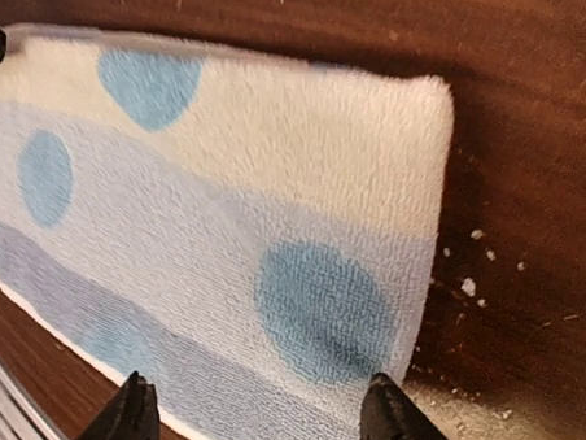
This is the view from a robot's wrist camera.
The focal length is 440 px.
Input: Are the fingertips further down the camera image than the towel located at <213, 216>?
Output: yes
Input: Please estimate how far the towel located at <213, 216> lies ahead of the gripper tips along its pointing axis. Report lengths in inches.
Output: 2.2in
